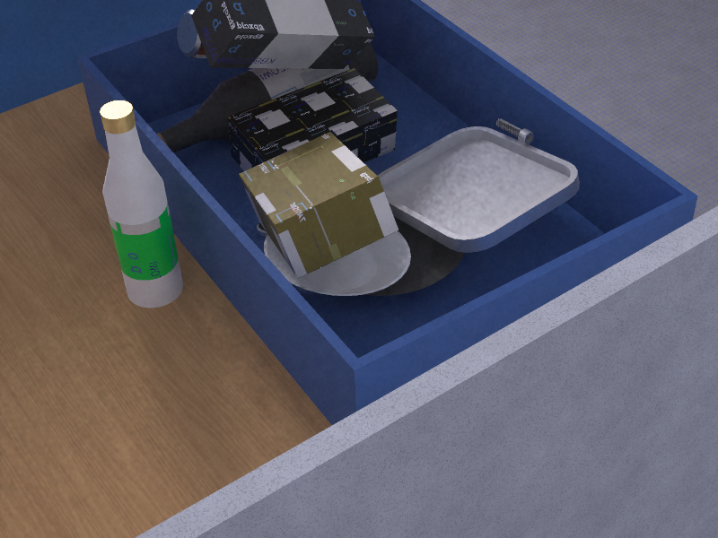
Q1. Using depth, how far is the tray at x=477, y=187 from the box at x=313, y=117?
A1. 22cm

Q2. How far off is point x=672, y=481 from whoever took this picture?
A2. 101cm

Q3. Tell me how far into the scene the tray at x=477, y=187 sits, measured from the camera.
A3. 122cm

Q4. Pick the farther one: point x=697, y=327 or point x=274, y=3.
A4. Point x=274, y=3

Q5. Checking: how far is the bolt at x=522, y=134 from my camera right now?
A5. 124cm

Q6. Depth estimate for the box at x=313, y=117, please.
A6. 131cm

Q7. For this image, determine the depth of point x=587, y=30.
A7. 299cm

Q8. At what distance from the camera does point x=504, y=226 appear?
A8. 113cm

